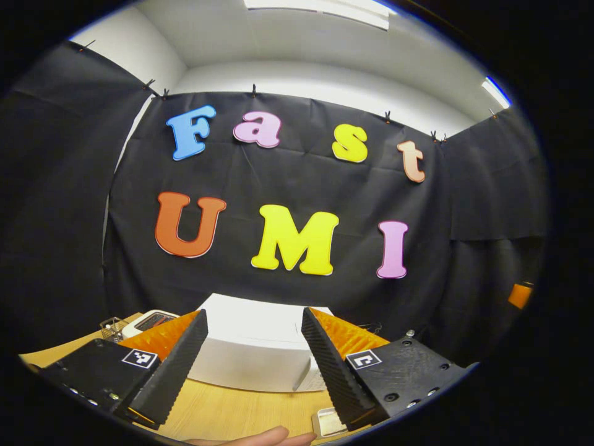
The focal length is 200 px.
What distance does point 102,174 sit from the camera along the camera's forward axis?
20.10 inches

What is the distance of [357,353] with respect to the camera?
0.234ft

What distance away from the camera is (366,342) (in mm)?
89

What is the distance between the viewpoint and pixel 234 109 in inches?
30.59

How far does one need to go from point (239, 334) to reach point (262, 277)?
39.9 cm

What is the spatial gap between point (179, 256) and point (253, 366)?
0.566 m

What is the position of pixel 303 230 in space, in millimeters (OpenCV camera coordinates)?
(27, 35, 783)

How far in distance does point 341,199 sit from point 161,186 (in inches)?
30.68

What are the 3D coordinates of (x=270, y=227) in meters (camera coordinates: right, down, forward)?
(-0.101, 0.021, 0.761)

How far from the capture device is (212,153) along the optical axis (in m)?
0.744

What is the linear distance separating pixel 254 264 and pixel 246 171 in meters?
0.430

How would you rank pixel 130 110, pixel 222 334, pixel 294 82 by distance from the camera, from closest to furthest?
pixel 222 334, pixel 130 110, pixel 294 82

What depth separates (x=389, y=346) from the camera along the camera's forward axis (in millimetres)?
73

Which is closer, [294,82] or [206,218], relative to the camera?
[206,218]

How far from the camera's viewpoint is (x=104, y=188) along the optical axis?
0.534 m

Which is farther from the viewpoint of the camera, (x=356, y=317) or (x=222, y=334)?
(x=356, y=317)

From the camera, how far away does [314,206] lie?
80.5cm

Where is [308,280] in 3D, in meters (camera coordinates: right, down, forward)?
(0.052, 0.261, 0.761)

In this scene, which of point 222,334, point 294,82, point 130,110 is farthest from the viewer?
point 294,82

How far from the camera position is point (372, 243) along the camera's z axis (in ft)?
2.626

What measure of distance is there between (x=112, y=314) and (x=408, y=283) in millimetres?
1433

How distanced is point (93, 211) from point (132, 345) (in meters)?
0.882
